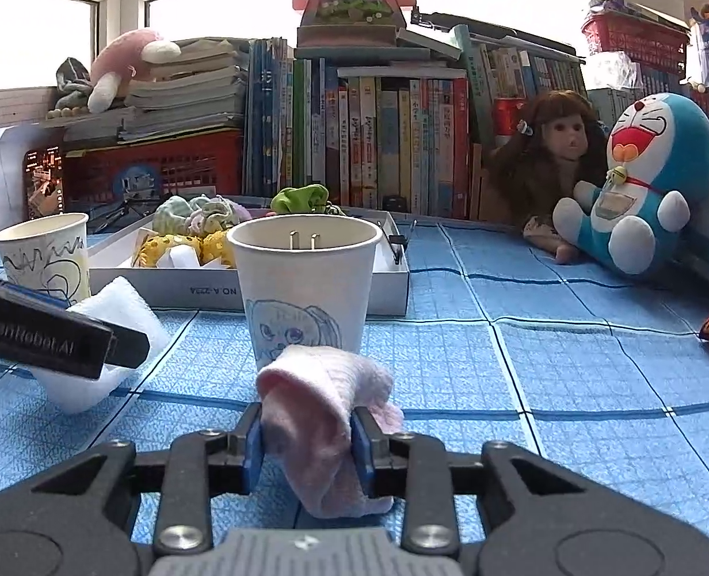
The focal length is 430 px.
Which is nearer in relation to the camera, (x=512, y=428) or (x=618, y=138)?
(x=512, y=428)

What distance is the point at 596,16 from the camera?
565 millimetres

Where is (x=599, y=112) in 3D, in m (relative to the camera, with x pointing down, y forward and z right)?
(-0.302, 0.604, 0.426)

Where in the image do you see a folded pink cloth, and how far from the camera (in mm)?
(321,404), 124 mm

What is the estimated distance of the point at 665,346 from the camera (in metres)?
0.281

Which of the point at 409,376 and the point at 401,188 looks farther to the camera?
the point at 401,188

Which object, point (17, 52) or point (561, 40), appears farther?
point (561, 40)

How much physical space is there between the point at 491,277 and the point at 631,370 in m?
0.181

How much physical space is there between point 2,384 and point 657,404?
42.4cm

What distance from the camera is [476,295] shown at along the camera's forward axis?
1.189 feet

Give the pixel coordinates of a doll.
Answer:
(555, 158)

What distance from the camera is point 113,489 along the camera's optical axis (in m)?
0.062

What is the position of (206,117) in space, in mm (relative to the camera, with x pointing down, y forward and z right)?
(-269, 601, -222)

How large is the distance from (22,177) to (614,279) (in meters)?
0.909

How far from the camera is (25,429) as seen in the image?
17.4 cm

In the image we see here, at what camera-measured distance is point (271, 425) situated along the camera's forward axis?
0.121 metres

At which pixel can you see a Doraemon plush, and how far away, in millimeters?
(652, 175), 377 millimeters

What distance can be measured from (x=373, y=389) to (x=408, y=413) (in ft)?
0.251

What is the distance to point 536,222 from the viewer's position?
532 millimetres

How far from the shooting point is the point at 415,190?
2.269ft
